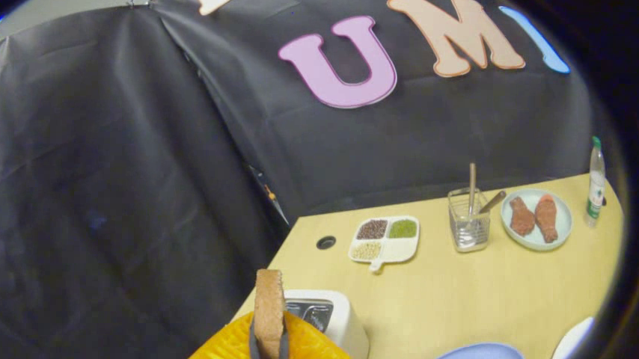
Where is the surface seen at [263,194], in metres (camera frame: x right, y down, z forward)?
(-0.217, 0.066, 0.929)

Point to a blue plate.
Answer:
(486, 355)

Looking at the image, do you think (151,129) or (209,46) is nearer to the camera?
(151,129)

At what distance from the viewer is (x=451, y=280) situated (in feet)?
1.33

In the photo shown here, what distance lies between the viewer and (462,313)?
31.9 centimetres

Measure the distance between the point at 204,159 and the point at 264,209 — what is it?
315 millimetres

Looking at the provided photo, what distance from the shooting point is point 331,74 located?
739mm

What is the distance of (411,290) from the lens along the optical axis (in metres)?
0.42

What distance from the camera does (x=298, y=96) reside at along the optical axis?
0.81 meters

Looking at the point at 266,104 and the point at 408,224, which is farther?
the point at 266,104

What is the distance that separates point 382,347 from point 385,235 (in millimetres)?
327

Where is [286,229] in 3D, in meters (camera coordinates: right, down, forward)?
(-0.131, 0.236, 0.977)

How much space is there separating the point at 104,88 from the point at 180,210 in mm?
523

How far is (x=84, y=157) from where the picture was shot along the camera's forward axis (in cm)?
40.6

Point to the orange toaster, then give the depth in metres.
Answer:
[352,335], 0.240 metres

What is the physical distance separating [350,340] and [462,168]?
2.375ft

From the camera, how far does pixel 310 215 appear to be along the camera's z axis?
100.8cm

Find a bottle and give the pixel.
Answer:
(595, 181)

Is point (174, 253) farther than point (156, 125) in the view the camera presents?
No

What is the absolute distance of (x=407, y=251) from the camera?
518 mm

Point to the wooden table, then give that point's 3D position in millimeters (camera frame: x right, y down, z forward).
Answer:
[460, 292], at (286, 224, 368)
